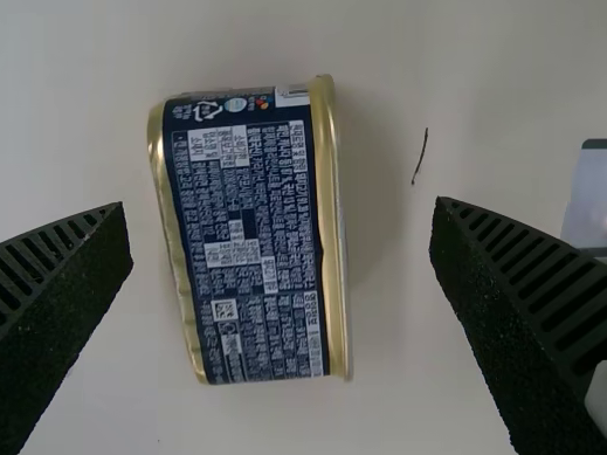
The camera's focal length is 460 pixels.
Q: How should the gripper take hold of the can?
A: Close gently on its two long sides
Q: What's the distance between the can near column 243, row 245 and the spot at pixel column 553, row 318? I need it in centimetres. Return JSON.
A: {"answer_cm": 8}
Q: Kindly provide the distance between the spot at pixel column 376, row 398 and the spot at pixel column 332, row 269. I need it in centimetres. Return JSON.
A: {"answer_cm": 11}
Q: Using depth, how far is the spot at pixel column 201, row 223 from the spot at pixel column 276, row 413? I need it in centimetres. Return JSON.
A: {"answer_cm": 12}
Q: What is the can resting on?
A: A plain, pale surface
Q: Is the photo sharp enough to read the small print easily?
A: No, the image is low resolution and the small print is too blurry to read easily.
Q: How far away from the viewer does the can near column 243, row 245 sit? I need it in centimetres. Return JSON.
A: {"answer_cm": 13}
